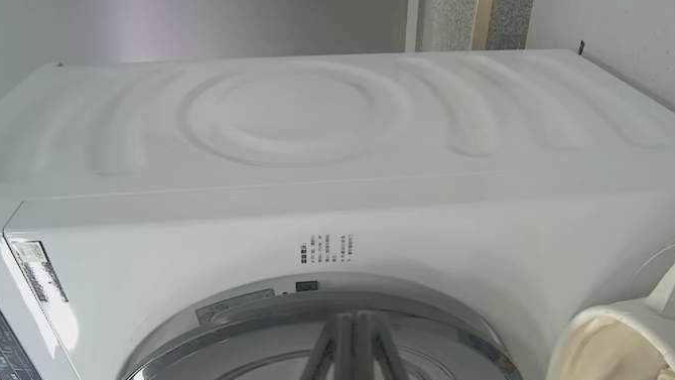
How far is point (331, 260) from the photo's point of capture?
1.455 ft

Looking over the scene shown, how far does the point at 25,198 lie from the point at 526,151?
0.479 m

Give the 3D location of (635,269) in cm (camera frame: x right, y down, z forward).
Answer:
(30.5, 8.1, 48.7)

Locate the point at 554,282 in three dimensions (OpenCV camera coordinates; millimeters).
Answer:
(219, 93, 485)

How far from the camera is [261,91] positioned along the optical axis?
0.650 m

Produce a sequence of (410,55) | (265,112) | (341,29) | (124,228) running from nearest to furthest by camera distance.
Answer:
(124,228)
(265,112)
(410,55)
(341,29)

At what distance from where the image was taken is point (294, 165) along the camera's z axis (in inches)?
19.21

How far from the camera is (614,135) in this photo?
550 millimetres

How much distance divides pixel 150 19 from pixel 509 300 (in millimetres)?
1075

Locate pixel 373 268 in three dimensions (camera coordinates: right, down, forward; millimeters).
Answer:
(32, 73, 452)

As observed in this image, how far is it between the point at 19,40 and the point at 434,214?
1.185 metres

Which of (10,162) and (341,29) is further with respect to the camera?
(341,29)

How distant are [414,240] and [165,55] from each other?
1017mm

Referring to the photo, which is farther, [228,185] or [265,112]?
[265,112]

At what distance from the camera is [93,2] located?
46.75 inches

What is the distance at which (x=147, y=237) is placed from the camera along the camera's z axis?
41.4 cm

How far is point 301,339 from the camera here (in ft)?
1.467

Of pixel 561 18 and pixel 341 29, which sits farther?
pixel 341 29

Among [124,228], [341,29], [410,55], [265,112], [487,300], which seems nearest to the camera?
[124,228]

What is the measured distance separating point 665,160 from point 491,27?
22.17 inches

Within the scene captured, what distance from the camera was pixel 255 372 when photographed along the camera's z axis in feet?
1.660

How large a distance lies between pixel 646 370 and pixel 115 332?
55.3cm

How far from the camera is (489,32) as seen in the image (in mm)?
987
